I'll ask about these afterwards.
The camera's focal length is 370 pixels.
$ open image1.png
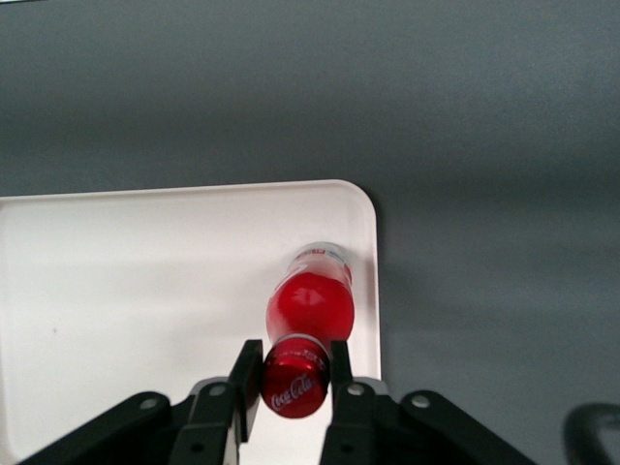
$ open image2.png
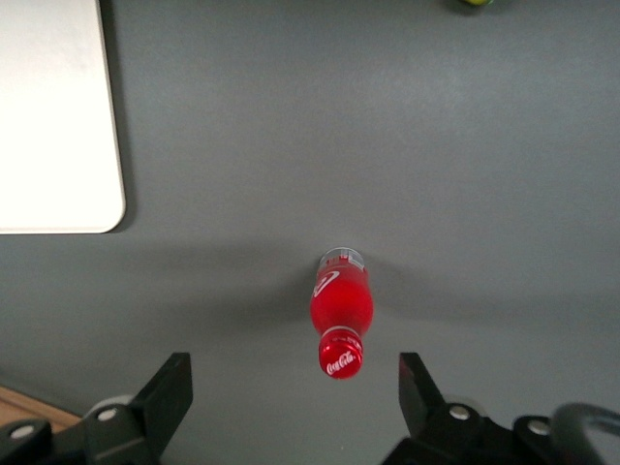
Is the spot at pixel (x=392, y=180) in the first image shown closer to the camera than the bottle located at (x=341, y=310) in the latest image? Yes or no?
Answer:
no
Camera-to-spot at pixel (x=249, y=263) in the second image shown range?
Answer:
approximately 41.6cm
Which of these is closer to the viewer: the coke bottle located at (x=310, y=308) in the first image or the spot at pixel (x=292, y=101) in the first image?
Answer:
the coke bottle located at (x=310, y=308) in the first image
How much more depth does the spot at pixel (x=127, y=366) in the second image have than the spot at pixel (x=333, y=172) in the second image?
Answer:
approximately 6.6cm
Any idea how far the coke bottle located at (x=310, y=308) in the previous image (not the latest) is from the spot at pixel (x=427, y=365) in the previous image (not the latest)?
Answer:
approximately 19.1cm
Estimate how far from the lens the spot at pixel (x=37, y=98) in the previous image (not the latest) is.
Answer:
approximately 34.0cm
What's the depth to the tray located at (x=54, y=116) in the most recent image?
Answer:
approximately 39.2cm
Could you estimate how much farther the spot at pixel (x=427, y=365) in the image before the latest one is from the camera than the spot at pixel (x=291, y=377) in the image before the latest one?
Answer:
approximately 19.0cm
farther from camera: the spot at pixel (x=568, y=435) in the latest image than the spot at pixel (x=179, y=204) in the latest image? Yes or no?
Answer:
no
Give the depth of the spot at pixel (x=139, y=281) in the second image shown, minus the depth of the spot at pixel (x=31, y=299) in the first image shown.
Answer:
7.8cm
